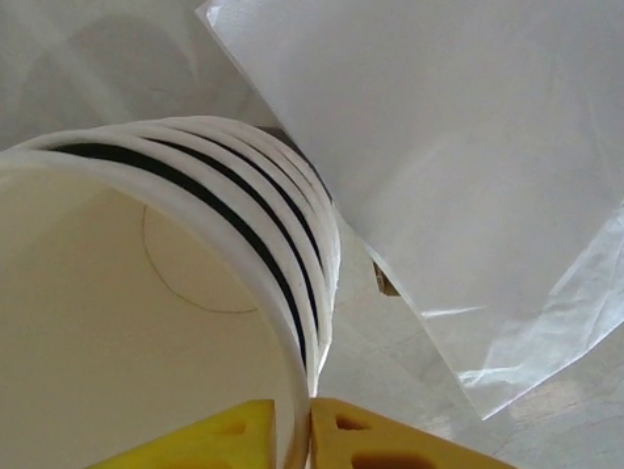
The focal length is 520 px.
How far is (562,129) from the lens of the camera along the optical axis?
203 mm

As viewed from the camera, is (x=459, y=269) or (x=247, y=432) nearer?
(x=247, y=432)

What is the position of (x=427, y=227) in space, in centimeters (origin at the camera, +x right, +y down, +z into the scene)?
(4.1, -0.2, 18.8)

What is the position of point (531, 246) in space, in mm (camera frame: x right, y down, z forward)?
(76, 4, 183)

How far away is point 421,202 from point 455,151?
28 mm

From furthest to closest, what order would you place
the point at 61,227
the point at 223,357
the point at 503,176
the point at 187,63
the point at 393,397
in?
the point at 393,397, the point at 187,63, the point at 503,176, the point at 223,357, the point at 61,227

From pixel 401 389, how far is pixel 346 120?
16.2 cm

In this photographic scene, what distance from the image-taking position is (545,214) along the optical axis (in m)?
0.187

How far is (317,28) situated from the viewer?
0.643 feet

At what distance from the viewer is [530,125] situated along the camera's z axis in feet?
0.669

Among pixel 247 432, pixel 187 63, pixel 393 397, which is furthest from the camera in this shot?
pixel 393 397

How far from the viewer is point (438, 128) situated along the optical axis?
0.687 ft

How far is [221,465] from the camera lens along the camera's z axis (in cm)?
7.0

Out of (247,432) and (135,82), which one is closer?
(247,432)

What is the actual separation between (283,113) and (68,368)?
0.118 m

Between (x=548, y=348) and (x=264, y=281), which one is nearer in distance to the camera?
(x=264, y=281)

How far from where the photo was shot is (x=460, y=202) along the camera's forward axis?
192 millimetres

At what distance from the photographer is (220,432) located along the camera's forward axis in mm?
77

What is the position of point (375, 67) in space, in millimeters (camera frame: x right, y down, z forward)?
(25, -66, 206)

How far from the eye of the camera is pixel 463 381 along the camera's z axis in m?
0.176

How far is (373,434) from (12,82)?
0.296 metres

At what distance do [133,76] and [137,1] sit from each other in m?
0.038

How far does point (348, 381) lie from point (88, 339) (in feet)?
0.597
